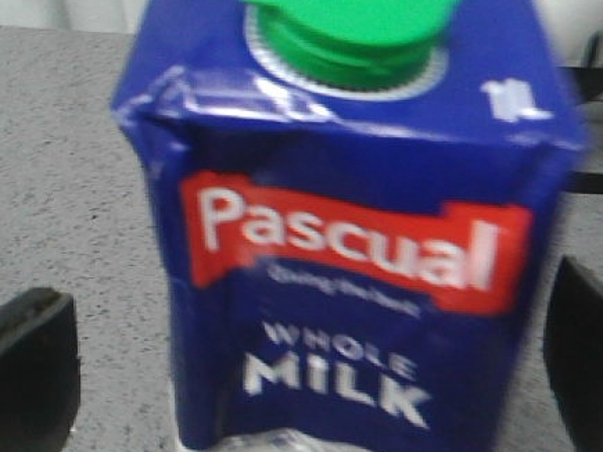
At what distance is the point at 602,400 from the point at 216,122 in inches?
2.66

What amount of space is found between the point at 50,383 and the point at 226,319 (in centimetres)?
3.6

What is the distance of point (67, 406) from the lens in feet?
0.350

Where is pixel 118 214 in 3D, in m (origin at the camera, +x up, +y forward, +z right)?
(0.007, 0.383, -0.102)

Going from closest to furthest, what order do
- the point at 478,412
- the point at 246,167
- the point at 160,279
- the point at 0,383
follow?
the point at 0,383, the point at 246,167, the point at 478,412, the point at 160,279

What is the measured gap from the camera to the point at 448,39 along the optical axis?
0.115 metres

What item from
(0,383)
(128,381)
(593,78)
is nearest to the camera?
(0,383)

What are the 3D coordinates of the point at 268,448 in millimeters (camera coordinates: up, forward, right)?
(-48, 152, -7)

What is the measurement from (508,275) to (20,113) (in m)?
0.425

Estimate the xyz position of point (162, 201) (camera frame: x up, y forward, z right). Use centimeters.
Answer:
(0.4, 11.2, -2.3)

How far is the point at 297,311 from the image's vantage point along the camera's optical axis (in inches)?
5.01

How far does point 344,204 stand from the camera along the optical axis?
0.361 ft

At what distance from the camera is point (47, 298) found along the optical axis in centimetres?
10.7

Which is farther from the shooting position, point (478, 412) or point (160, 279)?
point (160, 279)

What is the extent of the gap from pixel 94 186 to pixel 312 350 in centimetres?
30.0

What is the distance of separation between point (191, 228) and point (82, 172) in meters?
0.321

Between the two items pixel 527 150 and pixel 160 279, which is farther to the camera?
pixel 160 279

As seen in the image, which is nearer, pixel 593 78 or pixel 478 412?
pixel 478 412

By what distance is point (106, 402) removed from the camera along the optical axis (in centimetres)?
29.2

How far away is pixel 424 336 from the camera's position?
0.402 feet

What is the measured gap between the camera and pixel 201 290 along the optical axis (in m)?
0.122

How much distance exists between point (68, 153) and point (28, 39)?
0.170m

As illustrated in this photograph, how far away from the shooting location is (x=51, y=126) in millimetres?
451
